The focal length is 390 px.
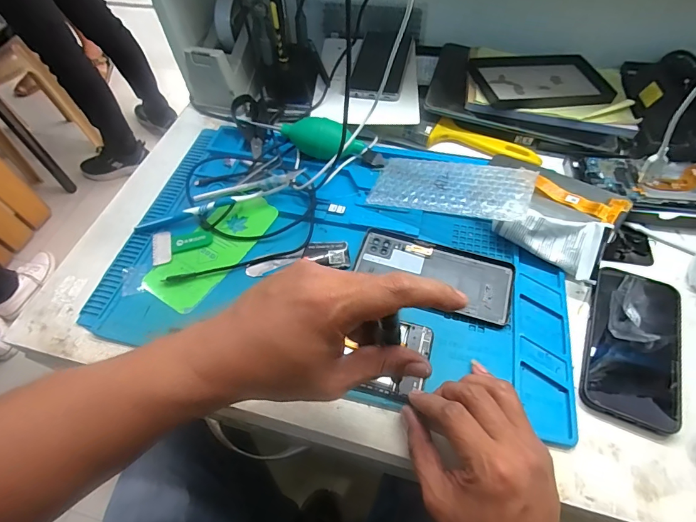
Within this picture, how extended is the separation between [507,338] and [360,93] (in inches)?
14.51

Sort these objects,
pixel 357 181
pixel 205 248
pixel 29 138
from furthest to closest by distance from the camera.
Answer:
pixel 29 138
pixel 357 181
pixel 205 248

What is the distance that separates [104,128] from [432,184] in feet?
4.966

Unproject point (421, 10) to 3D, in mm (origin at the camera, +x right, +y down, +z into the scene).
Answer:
(110, -376, 581)

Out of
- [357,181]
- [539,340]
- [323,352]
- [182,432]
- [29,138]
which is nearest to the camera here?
[323,352]

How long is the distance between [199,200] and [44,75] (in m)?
1.421

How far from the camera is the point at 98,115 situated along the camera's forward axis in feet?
4.680

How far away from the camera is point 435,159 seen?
1.573 feet

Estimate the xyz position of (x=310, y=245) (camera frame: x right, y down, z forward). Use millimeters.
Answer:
(-41, -18, 426)

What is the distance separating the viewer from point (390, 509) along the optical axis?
50.4 cm

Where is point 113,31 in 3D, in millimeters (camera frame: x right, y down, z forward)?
(-807, -792, 1330)

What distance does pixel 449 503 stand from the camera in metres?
0.268

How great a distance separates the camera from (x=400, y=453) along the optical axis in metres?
0.321

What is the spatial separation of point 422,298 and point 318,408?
0.172 meters

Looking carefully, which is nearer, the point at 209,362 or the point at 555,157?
the point at 209,362

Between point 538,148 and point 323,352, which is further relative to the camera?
point 538,148

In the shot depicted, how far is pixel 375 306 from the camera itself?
0.222 m

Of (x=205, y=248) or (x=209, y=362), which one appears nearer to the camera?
(x=209, y=362)

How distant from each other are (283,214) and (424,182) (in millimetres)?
169

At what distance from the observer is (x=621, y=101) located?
0.508m

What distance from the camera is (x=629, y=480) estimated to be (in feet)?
0.991

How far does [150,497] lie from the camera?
18.75 inches

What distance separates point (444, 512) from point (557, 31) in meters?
0.675
